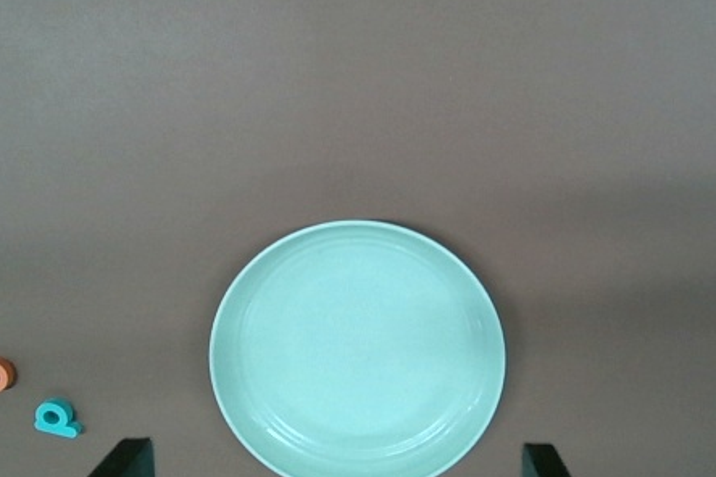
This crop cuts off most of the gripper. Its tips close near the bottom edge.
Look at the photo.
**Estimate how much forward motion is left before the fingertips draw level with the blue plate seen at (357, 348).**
Roughly 10.6 inches.

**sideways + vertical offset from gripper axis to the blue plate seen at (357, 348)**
0.2 inches to the left, then 2.2 inches down.

